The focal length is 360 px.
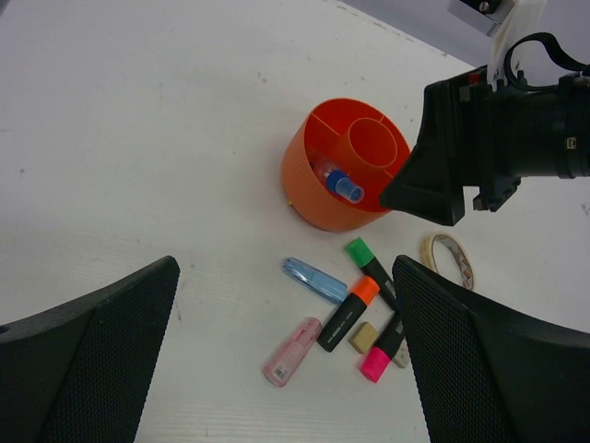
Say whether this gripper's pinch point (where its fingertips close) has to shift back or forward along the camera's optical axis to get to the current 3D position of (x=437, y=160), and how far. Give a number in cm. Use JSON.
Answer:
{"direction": "forward", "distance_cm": 11.4}

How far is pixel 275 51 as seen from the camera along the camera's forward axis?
0.542 metres

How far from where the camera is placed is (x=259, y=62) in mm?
522

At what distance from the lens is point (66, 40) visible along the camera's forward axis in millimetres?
419

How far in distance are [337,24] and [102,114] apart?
1.393ft

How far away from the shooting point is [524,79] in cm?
25.3

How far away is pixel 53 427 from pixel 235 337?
0.315 metres

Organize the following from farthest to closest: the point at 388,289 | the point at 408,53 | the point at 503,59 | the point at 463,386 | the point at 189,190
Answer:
the point at 408,53, the point at 388,289, the point at 189,190, the point at 503,59, the point at 463,386

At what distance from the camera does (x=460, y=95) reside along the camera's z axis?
0.769 feet

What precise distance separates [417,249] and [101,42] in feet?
1.621

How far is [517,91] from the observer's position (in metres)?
0.246

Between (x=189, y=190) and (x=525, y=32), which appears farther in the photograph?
(x=189, y=190)

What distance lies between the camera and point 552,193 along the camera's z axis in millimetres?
704

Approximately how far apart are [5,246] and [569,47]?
0.986 metres

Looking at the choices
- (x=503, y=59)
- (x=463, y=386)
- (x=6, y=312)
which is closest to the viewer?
(x=463, y=386)

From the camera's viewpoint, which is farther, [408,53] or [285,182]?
[408,53]

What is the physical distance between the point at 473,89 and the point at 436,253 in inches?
13.50

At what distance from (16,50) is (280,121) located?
1.016 feet

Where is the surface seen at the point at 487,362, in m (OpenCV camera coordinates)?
(0.041, 0.030, 0.078)

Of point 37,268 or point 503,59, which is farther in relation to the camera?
point 37,268

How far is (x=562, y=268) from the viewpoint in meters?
0.639

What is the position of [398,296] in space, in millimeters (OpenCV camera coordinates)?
(39, 29, 144)

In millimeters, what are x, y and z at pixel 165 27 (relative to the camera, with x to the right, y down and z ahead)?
(-182, -265, 479)

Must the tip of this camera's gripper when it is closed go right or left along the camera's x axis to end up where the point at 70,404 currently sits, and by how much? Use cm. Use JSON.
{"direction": "left", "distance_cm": 4.5}

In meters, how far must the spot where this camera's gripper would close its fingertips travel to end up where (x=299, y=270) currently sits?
0.277

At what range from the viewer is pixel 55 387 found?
77mm

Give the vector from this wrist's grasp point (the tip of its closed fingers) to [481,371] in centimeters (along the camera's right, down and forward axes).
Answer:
(4.9, 0.9, -6.8)
